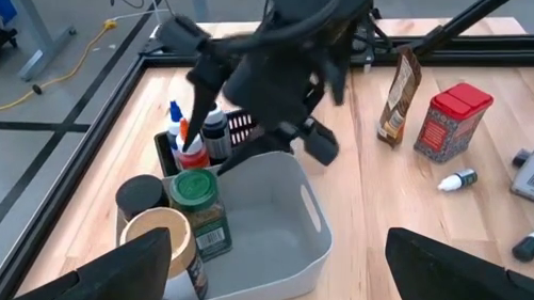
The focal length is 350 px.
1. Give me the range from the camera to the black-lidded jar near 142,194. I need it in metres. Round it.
The black-lidded jar near 142,194 sits about 0.31 metres away.
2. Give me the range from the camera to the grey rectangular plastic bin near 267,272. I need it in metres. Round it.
The grey rectangular plastic bin near 267,272 sits about 0.37 metres away.
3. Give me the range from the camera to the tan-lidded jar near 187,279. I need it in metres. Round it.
The tan-lidded jar near 187,279 sits about 0.30 metres away.
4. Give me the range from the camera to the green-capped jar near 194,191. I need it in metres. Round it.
The green-capped jar near 194,191 sits about 0.32 metres away.
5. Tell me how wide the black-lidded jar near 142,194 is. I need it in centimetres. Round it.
Best guess: 4 centimetres.
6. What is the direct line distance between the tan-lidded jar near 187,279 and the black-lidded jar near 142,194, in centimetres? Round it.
That's roughly 8 centimetres.
